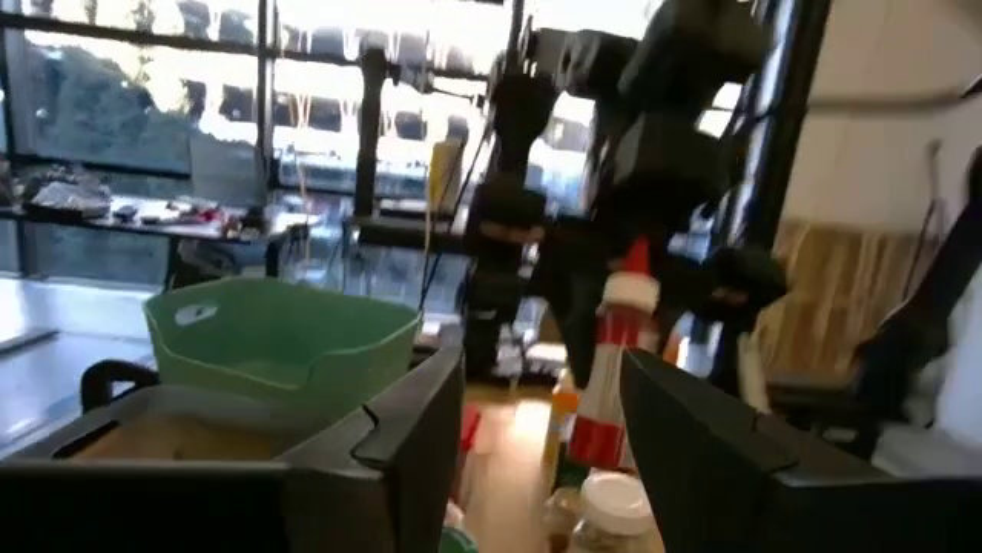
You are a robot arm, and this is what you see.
I need to know whether the bottle @ (616,524) is less than 50 cm from the hand's fingertips.
yes
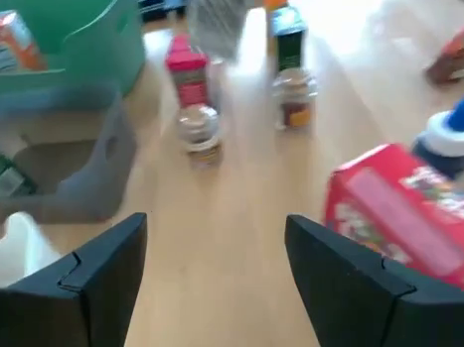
I need to know whether the blue-capped bottle is less than 7 cm from the hand's fingertips.
no
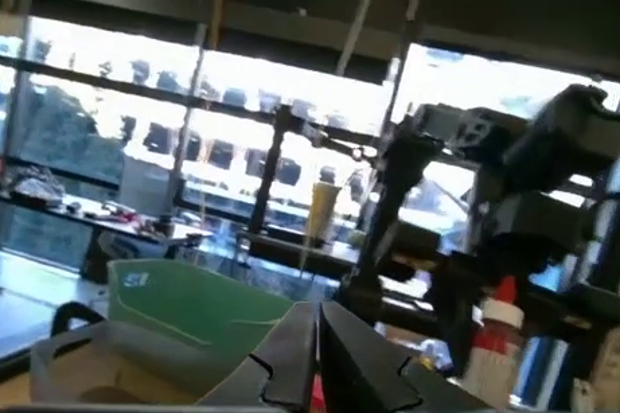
I need to know whether the bottle @ (488,382) is less than 13 cm from the hand's fingertips.
no
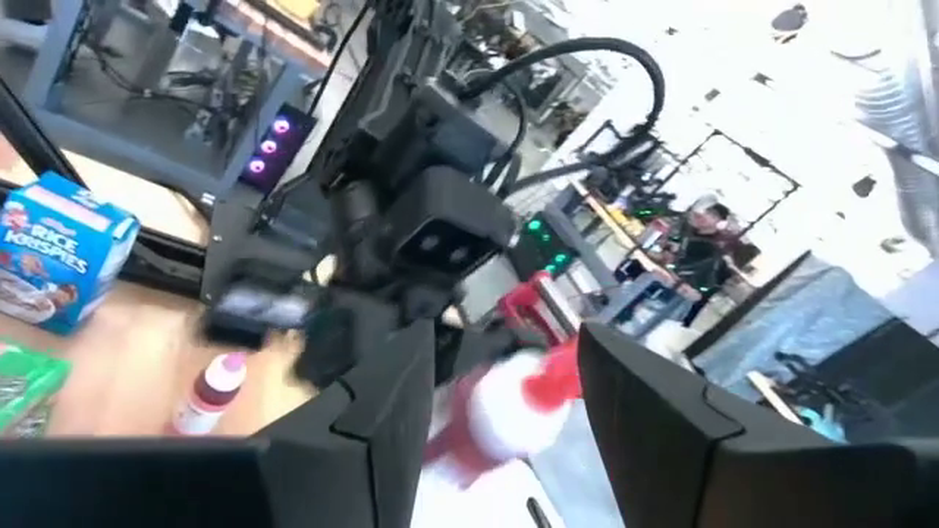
I need to know whether the small bottle @ (220,380) is less than 80 cm from the hand's fingertips.
yes
